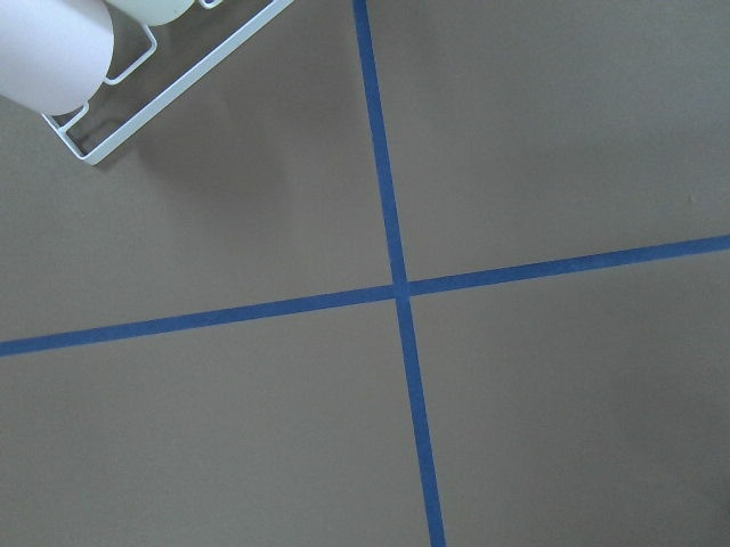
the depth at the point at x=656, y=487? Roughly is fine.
35 cm
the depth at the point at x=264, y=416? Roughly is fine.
36 cm
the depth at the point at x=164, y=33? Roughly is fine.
38 cm
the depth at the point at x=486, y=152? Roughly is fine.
37 cm
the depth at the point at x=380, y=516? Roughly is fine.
35 cm
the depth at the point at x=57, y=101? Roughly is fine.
29 cm
